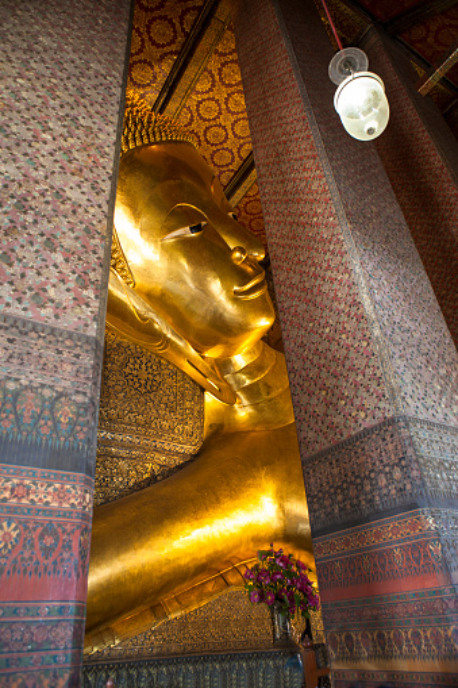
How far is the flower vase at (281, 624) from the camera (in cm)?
286.9
